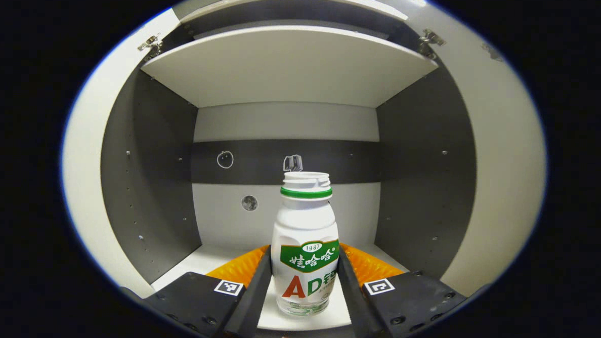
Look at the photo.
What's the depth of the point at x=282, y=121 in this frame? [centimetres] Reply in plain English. The distance between the lens and the point at x=282, y=121 is 37.5 centimetres.
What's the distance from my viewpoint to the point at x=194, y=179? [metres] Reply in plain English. From the viewpoint of this photo, the point at x=194, y=179 is 0.348 metres away.
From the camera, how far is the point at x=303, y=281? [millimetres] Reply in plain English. The point at x=303, y=281 is at a depth of 101 millimetres.
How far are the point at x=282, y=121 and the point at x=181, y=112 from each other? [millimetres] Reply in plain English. Taking depth into account, the point at x=282, y=121 and the point at x=181, y=112 are 256 millimetres apart.
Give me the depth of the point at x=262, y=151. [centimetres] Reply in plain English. Relative to the camera, the point at x=262, y=151 sits at a depth of 36.5 centimetres.
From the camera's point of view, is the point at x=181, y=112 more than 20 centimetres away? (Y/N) Y
